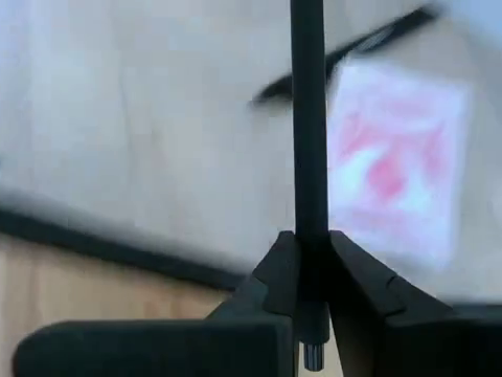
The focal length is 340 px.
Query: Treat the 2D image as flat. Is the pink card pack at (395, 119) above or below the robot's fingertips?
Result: The pink card pack at (395, 119) appears above the robot's fingertips in the 2D image.
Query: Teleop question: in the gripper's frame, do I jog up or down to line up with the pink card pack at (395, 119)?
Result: Shift up.
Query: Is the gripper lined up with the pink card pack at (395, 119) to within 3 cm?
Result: no
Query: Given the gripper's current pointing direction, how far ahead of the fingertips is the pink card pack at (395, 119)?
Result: About 9.1 cm along the axis.
